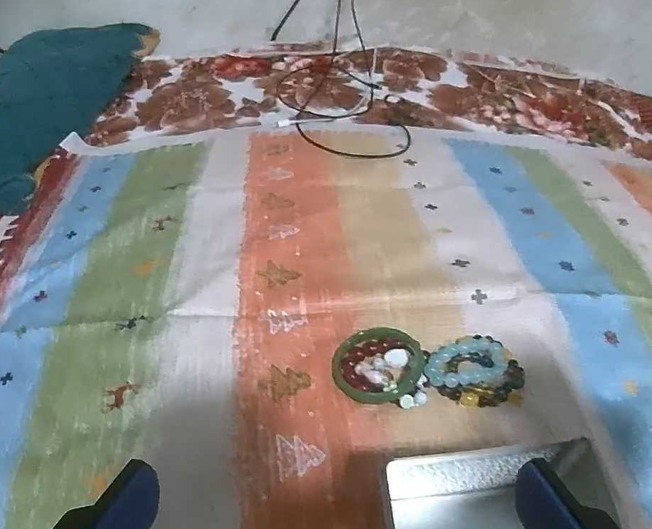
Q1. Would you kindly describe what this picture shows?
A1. Some beaded bracelets and a green ring-shaped bangle lie on a colourful striped cloth near a shiny metal tray, with a cable and floral fabric behind them.

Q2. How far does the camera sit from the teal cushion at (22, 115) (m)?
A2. Around 0.606 m

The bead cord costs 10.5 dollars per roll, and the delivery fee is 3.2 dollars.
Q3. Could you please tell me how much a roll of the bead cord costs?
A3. A roll of the bead cord costs 10.5 dollars.

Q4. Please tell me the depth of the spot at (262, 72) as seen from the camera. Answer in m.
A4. Around 0.873 m

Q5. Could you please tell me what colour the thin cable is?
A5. The thin cable is black.

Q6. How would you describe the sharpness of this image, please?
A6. Slightly soft and grainy.

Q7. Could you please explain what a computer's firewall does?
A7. A firewall monitors network traffic and blocks connections that its rules do not allow.

